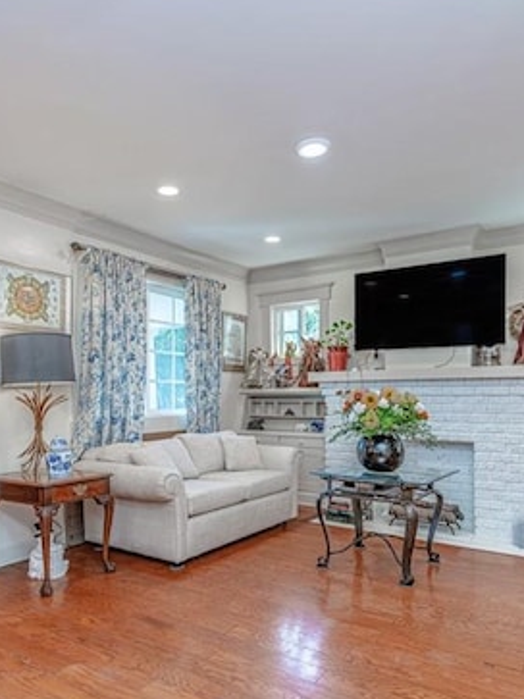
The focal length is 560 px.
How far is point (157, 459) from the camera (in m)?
4.15
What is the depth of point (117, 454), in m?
4.05
